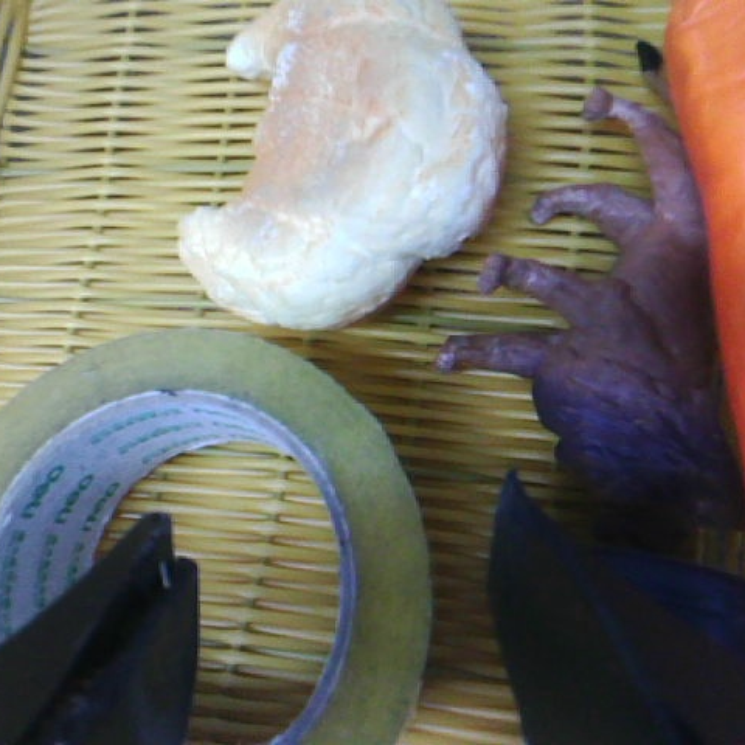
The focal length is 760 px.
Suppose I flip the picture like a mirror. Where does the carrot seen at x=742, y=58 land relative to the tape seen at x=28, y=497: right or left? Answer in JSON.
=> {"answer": "left"}
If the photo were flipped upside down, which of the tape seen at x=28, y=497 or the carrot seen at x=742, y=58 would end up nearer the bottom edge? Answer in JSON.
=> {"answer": "the carrot"}
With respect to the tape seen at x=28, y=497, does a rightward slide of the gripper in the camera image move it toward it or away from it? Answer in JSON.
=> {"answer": "away from it"}
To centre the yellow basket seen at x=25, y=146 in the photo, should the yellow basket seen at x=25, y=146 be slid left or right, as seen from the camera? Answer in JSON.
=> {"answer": "right"}
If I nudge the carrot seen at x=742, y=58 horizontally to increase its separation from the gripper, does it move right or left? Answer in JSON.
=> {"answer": "right"}
